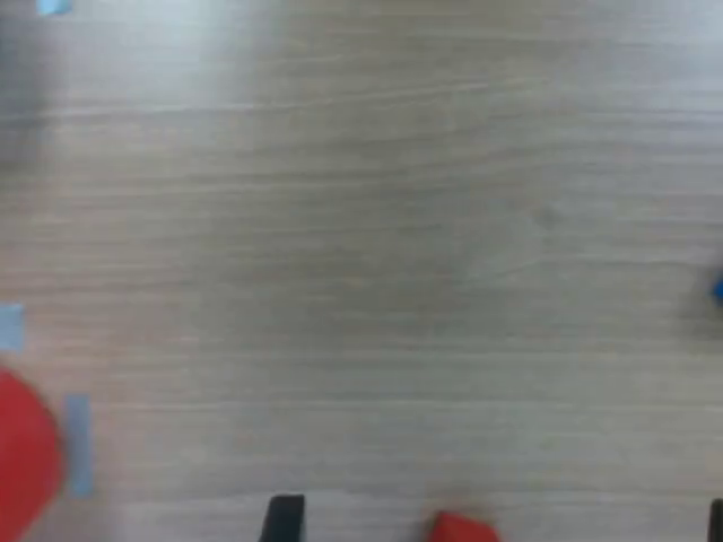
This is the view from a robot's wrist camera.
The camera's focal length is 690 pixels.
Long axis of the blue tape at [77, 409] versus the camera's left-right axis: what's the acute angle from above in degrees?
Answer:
88
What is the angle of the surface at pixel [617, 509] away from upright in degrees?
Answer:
90
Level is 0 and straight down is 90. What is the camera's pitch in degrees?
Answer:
80
